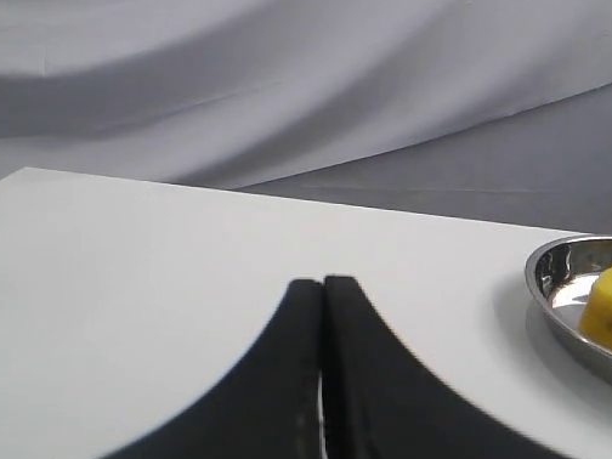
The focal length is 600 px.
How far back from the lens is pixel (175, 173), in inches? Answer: 47.1 in
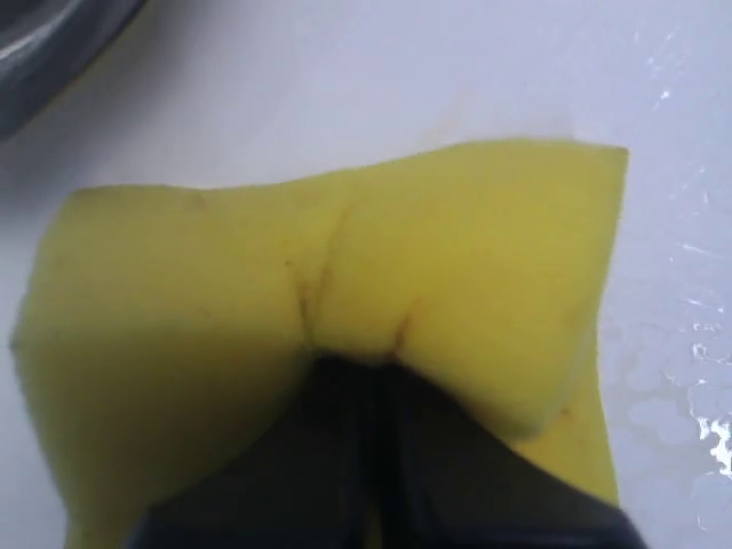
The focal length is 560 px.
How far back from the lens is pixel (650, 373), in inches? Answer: 5.6 in
